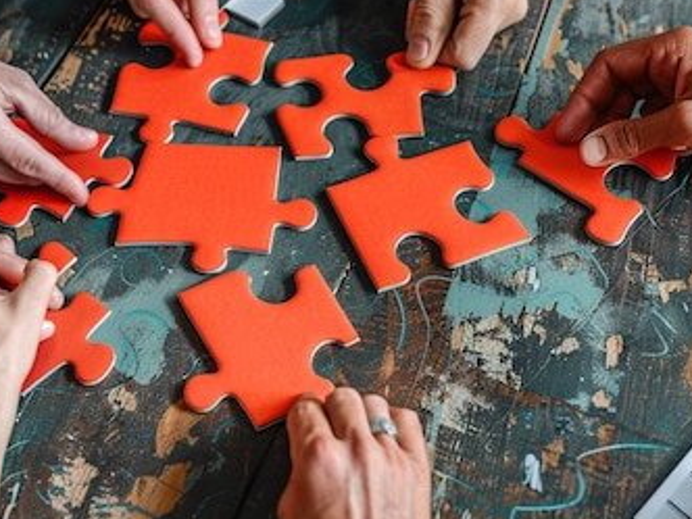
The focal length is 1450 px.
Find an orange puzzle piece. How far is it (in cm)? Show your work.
Pixel: (203, 201)
Edges: (88, 201), (309, 201)
Span in pixels = 309 − 88 = 221 px
Real span ≈ 13.5 cm
Depth = focal length × real span / span in pixels = 1450 × 13.5 / 221 = 88.6 cm
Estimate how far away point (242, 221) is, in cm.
87.4
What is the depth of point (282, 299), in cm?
84.4
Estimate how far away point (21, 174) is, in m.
0.885
